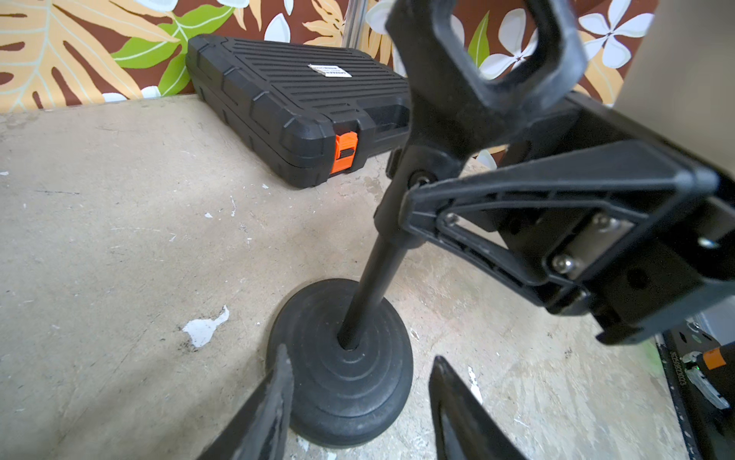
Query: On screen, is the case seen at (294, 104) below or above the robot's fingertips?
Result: above
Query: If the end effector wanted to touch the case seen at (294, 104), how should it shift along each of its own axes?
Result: 8.2 centimetres to the left, 7.1 centimetres up, 26.3 centimetres forward
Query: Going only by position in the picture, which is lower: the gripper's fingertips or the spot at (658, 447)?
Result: the spot at (658, 447)
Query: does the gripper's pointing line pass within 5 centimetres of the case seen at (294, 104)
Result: no
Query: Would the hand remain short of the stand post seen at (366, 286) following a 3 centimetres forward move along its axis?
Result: yes
